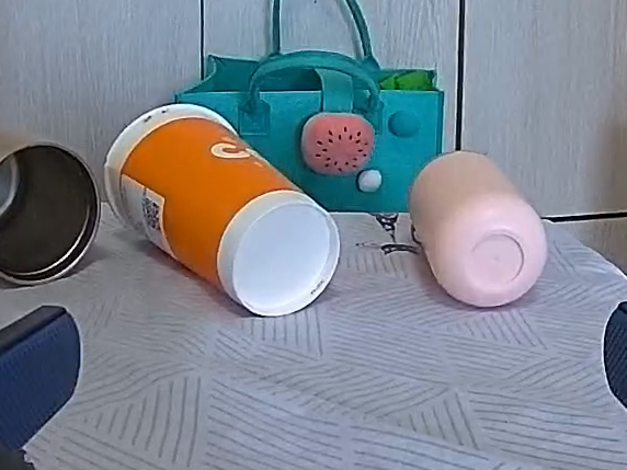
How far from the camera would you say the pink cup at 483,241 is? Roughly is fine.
39 cm.
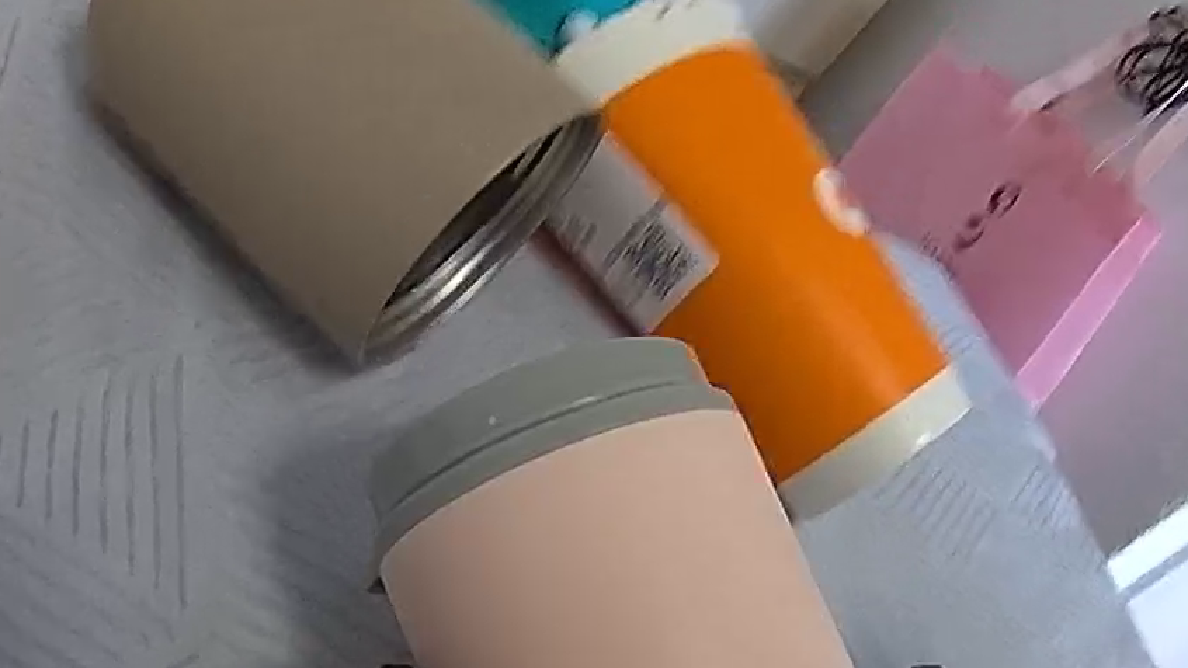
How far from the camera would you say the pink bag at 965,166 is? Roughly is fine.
92 cm.
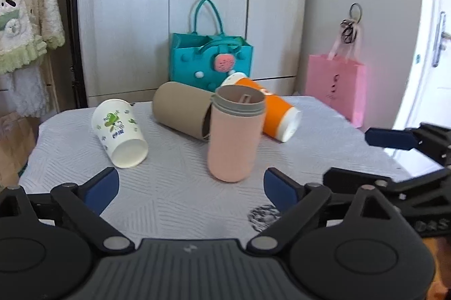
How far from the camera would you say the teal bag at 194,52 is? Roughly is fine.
82 cm.
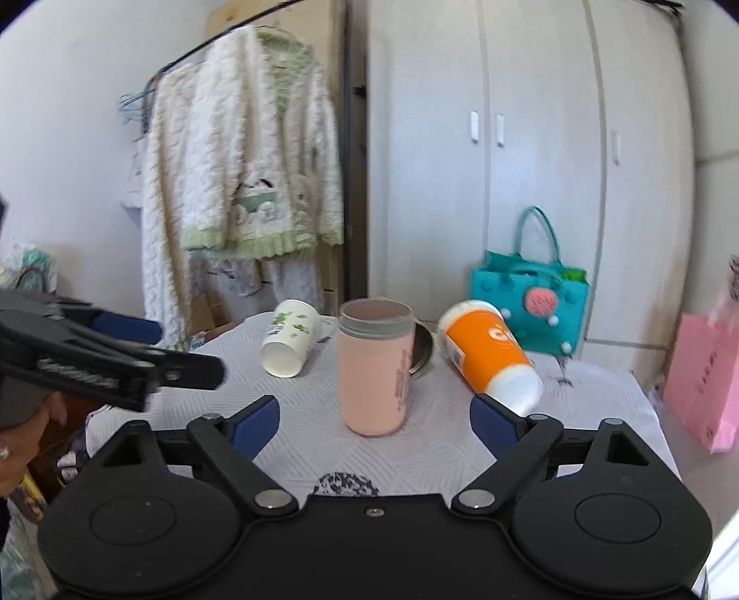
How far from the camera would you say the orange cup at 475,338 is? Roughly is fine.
36 cm.
